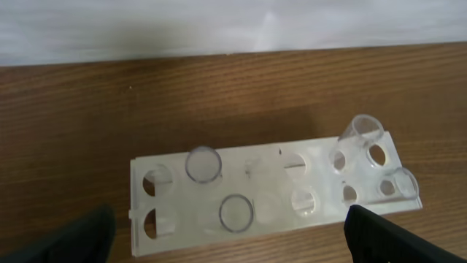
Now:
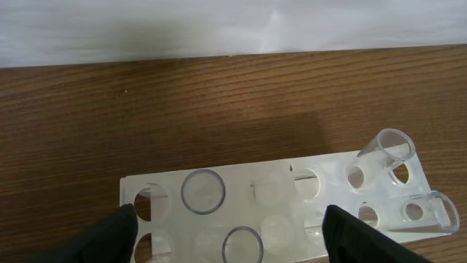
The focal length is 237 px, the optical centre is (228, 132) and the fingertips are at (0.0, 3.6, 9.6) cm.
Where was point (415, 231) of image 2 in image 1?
[386, 202]
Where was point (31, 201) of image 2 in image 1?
[45, 188]
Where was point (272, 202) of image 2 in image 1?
[264, 181]
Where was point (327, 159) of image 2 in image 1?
[312, 144]
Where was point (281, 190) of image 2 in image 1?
[271, 171]
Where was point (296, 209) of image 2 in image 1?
[284, 187]
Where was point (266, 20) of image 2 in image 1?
[261, 20]
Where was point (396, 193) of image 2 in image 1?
[372, 173]
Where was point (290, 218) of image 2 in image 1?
[279, 195]
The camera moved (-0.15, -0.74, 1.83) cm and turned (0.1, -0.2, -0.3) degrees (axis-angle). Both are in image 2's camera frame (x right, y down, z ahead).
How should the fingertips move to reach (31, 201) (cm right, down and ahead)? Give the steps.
Match in image 1: (45, 188)
Lens distortion: small, but the point shifts too little to triangulate reliably
Depth by eye ≈ 19.5 cm
Right of the camera ≈ -16.4 cm
Down from the camera ≈ 5.8 cm
Offset = (right, down, depth) − fingertips = (-16.4, 5.8, 19.5) − (0.0, 3.6, 9.6) = (-16.4, 2.2, 9.9) cm
Between the fingers? no
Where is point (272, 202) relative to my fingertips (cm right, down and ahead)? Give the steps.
Match in image 1: (264, 181)
Lens distortion: small
Corrected for the turn = (264, 181) rotated by (-0.1, 0.2, 0.3) degrees = (265, 182)
Shift in y = 182 − 202 = -20 px
Pixels from centre = 182 − 132 = 50 px
Depth = (focal length × move down − pixels from centre × move ahead) ÷ shift = (237 × (-0.74) − 50 × 1.83) ÷ (-20) = (-175.38 − 91.5) ÷ (-20) = -266.88 ÷ (-20) = 13.3 cm
Right of the camera = (x − centre x) × depth ÷ focal length = (272 − 228) × 13.3 ÷ 237 = 2.5 cm
Down from the camera = (y − centre y) × depth ÷ focal length = (202 − 132) × 13.3 ÷ 237 = 3.9 cm
Offset = (right, down, depth) − fingertips = (2.5, 3.9, 13.3) − (0.0, 3.6, 9.6) = (2.5, 0.3, 3.7) cm
Between the fingers? no
